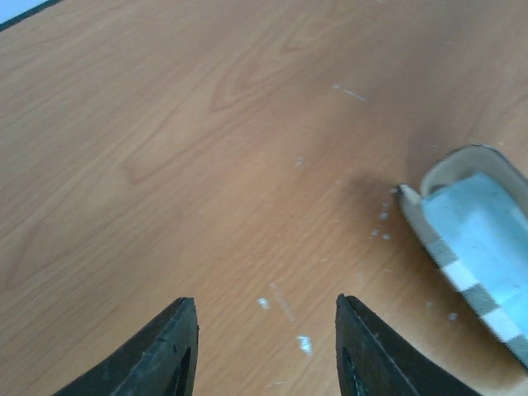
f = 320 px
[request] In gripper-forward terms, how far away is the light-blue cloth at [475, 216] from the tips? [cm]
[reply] 14.3 centimeters or so.
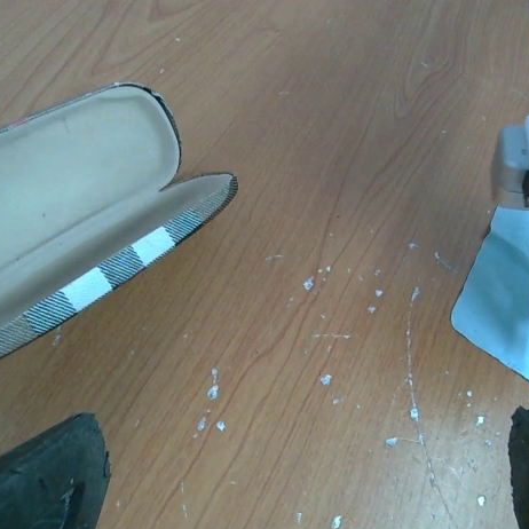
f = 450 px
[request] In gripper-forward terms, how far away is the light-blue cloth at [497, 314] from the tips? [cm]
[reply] 17.9 centimeters or so.
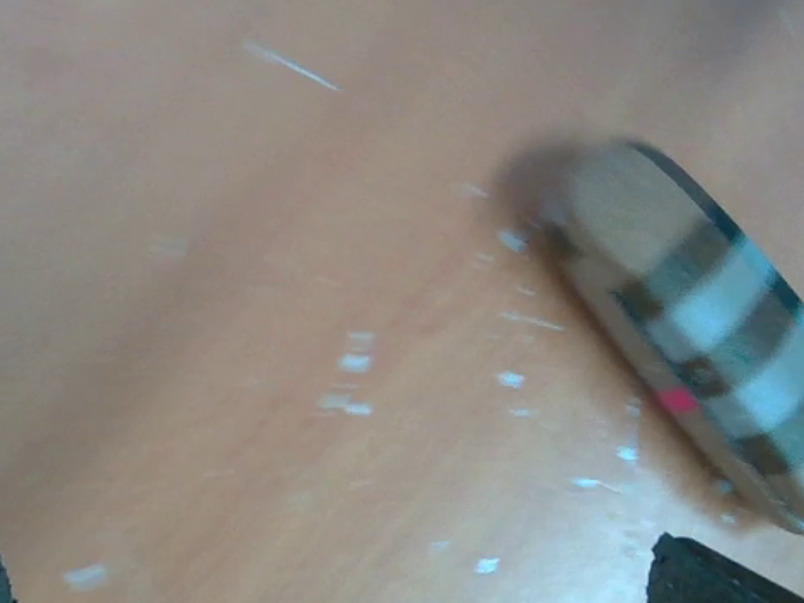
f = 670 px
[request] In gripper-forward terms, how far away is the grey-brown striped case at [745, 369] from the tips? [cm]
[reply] 12.6 centimeters or so.
